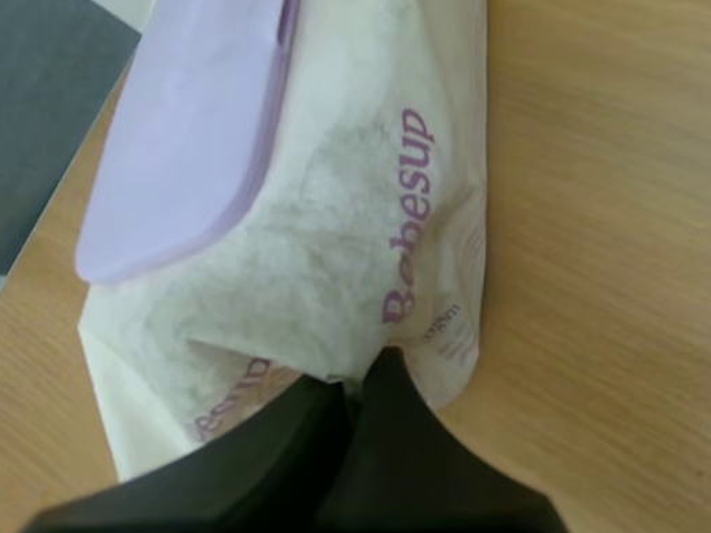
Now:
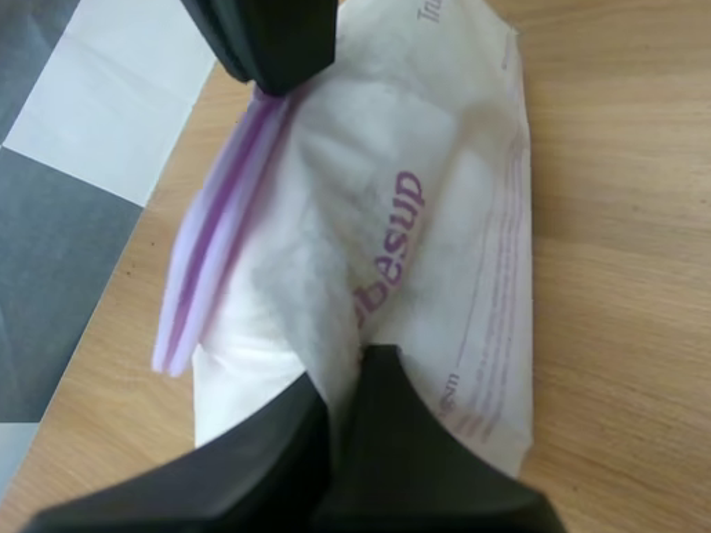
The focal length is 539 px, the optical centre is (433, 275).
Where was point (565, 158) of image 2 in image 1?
out of view
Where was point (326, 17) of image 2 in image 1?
moved
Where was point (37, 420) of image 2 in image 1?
[4, 271]
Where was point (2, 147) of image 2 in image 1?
out of view
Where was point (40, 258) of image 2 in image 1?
[10, 78]
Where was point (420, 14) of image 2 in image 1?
out of view
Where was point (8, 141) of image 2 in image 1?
out of view
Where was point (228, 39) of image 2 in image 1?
out of view
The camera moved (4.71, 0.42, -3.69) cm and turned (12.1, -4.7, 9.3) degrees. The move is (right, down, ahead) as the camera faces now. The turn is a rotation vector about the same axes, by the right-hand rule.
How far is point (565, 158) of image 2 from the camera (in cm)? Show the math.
Same point in image 1: out of view, so can't triangulate
Estimated depth ≈ 20.3 cm
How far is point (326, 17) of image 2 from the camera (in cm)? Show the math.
Same point in image 1: it moved, so can't triangulate
Estimated depth ≈ 12.2 cm
